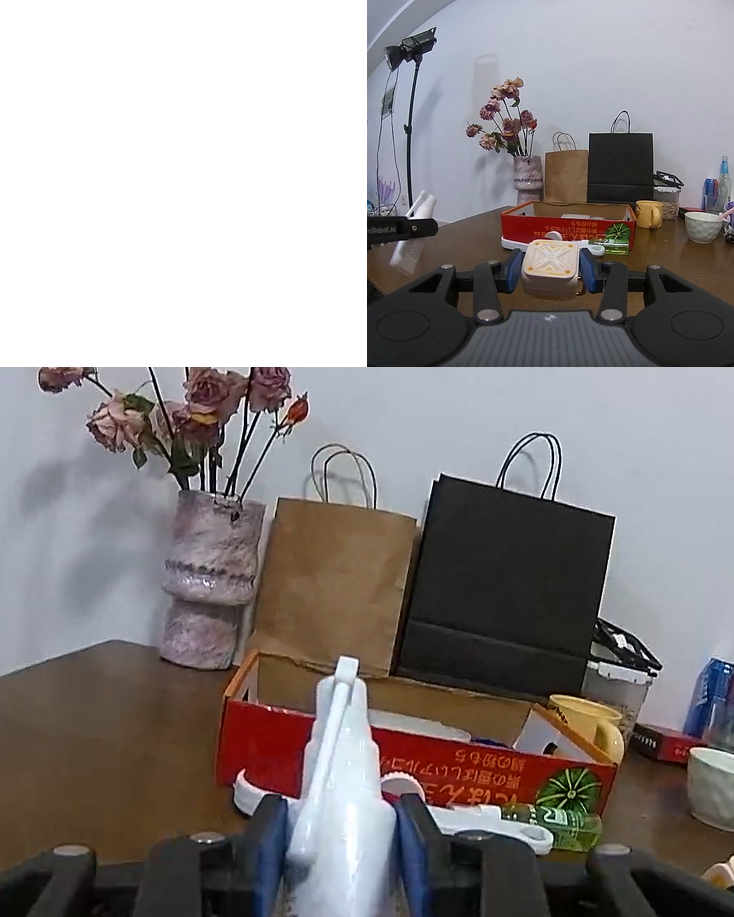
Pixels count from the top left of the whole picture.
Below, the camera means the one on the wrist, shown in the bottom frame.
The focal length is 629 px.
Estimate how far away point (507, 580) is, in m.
0.814
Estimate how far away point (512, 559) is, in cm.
80.9
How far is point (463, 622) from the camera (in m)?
0.825
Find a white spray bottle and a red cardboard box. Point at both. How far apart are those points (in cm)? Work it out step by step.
White spray bottle: pixel (343, 834), depth ≈ 13.0 cm
Red cardboard box: pixel (414, 763), depth ≈ 48.1 cm
Offset in the image plane ≈ 7.2 cm
Depth offset = 48.1 - 13.0 = 35.1 cm
Distance = √(offset in the image plane² + depth offset²) = √(7.2² + 35.1²) = 35.8 cm
